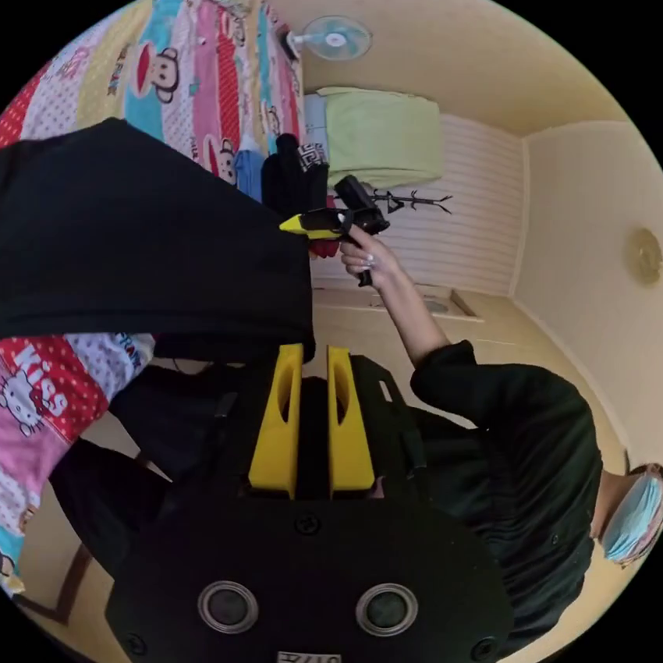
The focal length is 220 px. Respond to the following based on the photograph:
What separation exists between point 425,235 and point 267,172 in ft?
6.893

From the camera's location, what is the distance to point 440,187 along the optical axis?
71.67 inches

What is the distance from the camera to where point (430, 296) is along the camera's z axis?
251.2 centimetres

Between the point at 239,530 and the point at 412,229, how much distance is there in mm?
2535

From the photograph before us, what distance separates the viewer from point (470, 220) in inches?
77.31

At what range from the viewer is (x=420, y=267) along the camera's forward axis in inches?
92.80

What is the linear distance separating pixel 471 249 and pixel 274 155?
8.002ft

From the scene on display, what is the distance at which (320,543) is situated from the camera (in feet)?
0.123

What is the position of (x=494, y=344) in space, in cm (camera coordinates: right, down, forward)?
(125.4, 7.1, 144.0)

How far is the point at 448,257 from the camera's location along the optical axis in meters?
2.239

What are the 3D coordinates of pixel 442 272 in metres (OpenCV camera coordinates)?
(1.286, -0.696, 2.349)

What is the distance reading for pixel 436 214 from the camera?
1999 mm

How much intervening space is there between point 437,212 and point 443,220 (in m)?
0.104

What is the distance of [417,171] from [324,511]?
229.8 cm

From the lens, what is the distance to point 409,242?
221.7 cm

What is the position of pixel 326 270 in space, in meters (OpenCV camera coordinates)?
(-0.057, -0.754, 2.671)

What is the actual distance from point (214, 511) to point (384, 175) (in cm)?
225.8

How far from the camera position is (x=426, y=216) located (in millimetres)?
2026
